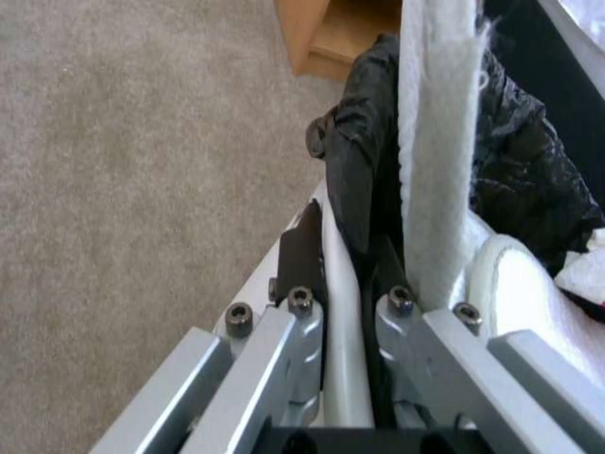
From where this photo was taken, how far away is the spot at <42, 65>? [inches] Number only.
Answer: 18.1
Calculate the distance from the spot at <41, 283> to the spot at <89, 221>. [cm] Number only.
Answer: 7.8
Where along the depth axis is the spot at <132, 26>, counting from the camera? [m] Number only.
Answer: 0.563
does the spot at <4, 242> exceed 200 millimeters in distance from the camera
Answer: Yes.
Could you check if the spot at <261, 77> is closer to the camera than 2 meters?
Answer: Yes.
